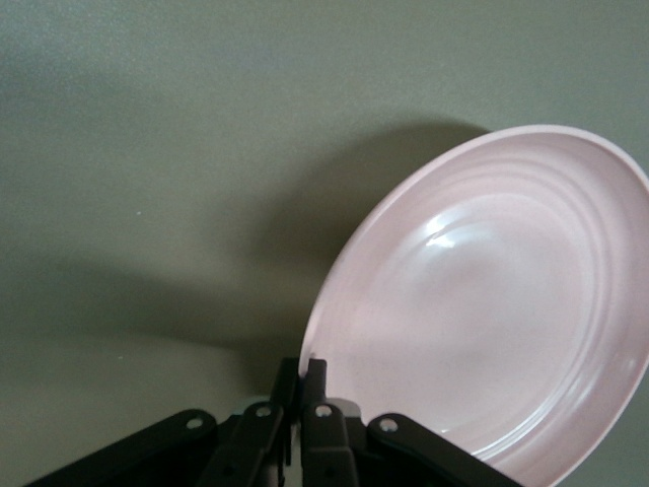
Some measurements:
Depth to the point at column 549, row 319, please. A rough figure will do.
The depth is 20 centimeters.

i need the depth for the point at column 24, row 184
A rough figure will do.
It's about 16 centimeters away.

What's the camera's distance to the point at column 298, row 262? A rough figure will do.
The point at column 298, row 262 sits about 19 centimeters away.

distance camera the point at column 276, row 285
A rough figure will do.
Depth: 19 centimeters.

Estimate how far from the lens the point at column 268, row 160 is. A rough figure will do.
The point at column 268, row 160 sits about 17 centimeters away.

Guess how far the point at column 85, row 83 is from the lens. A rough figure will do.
The depth is 15 centimeters.

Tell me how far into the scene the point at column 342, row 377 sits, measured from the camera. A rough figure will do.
It's 17 centimeters away.

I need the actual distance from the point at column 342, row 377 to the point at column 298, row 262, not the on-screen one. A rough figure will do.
roughly 6 centimeters

